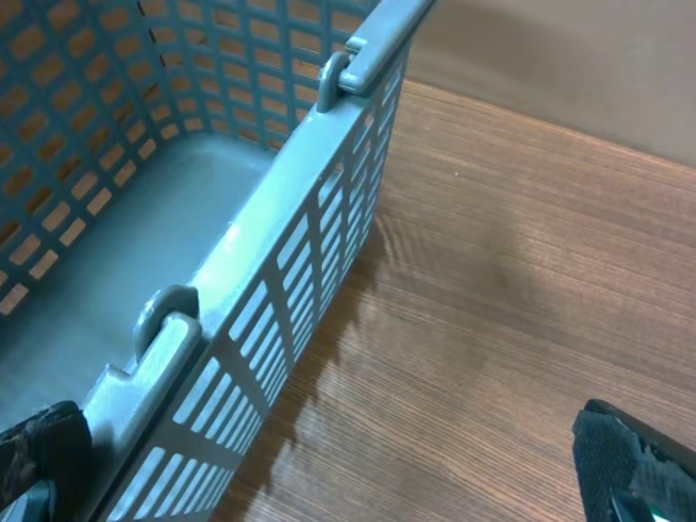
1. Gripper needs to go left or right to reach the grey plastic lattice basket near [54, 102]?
Left.
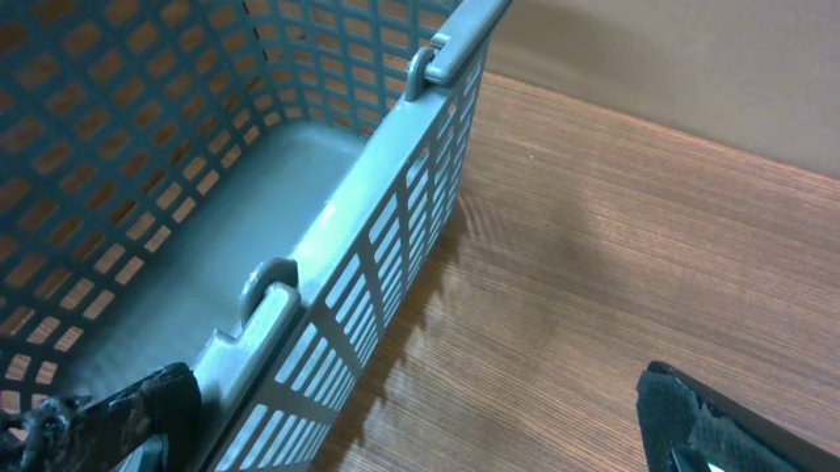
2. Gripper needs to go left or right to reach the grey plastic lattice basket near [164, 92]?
Left.
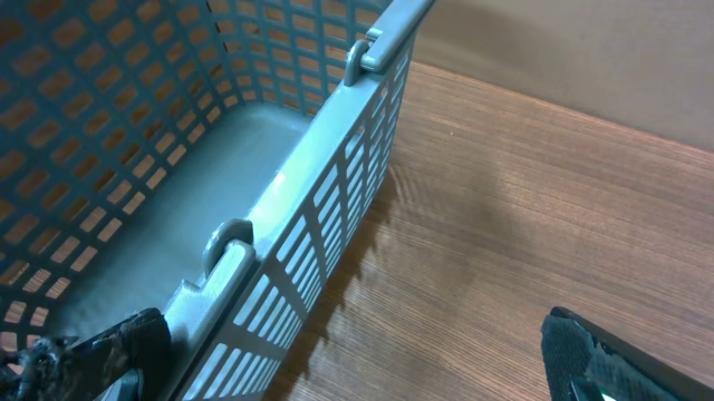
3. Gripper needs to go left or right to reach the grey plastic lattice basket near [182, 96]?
Left.
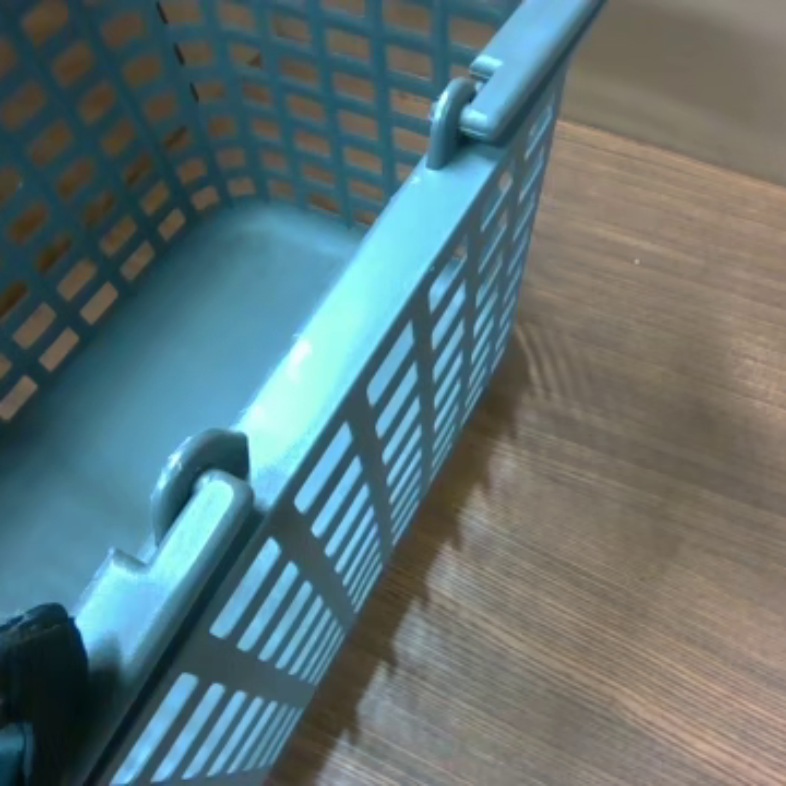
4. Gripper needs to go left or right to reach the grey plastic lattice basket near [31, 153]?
Left.
